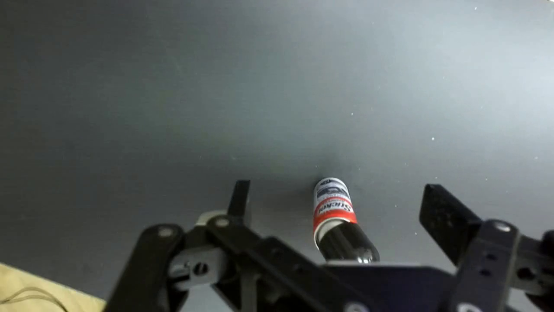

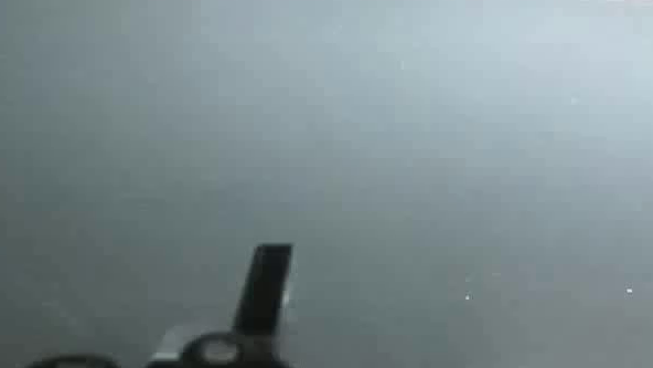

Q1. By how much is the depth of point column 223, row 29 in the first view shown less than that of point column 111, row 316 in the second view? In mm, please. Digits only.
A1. 98

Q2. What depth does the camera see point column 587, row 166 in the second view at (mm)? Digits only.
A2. 572

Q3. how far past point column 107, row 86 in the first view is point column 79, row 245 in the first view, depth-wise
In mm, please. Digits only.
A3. 79

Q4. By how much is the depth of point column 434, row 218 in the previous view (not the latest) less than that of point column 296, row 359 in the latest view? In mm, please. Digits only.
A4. 419

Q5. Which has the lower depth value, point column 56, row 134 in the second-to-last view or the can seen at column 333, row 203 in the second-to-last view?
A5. can seen at column 333, row 203 in the second-to-last view

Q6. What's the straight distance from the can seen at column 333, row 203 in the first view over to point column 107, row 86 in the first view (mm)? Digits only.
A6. 387

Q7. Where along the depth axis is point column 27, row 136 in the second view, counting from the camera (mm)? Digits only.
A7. 541

